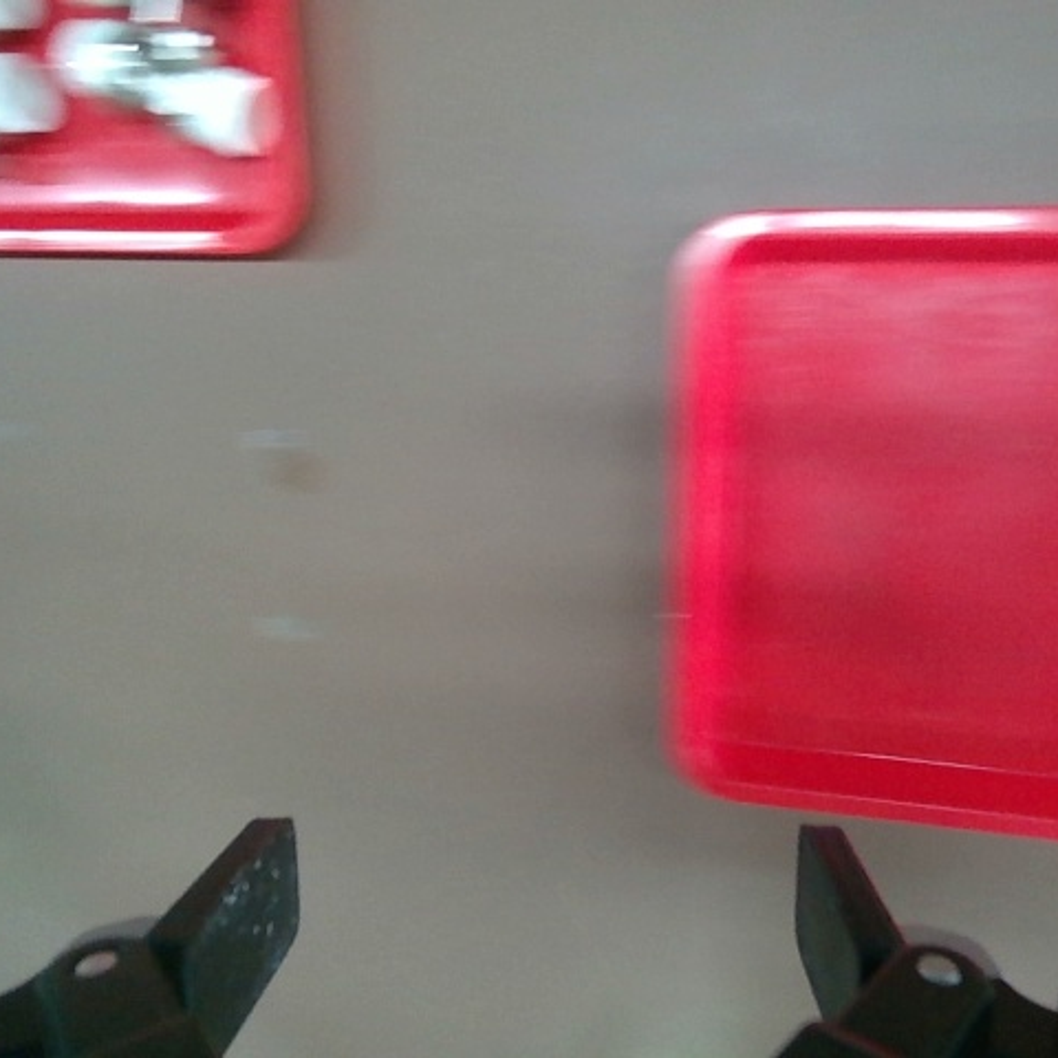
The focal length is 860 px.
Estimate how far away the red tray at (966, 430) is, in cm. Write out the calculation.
Physical size ≈ 33.1 cm
Edge pixels: (969, 826), (978, 211)
Size in pixels = sqrt((978 - 969)^2 + (826 - 211)^2) = 615 px
Distance = focal length * physical size / size in pixels = 860 * 33.1 / 615 = 46.3 cm
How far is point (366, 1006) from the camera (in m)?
0.669
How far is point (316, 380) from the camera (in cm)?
53.3
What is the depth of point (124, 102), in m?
0.483
